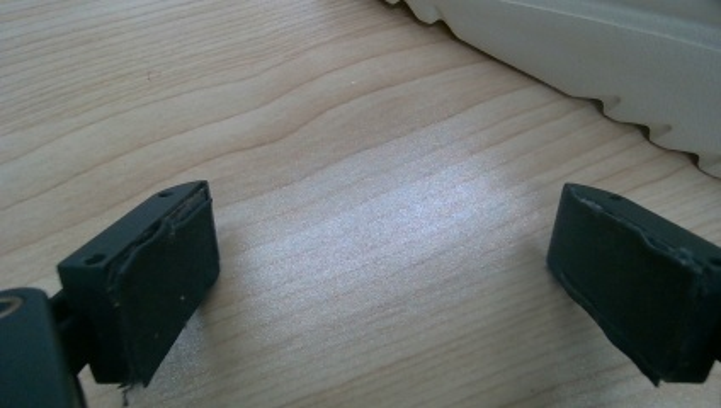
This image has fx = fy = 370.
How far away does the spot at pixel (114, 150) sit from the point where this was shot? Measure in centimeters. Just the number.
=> 11.5
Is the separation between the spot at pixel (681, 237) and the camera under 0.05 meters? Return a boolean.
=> false
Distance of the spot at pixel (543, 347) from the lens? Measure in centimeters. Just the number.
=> 9.8
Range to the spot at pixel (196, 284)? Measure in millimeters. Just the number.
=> 82
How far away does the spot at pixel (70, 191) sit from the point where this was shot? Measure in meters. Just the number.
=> 0.110
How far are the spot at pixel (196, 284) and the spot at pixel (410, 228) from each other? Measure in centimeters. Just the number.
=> 5.9
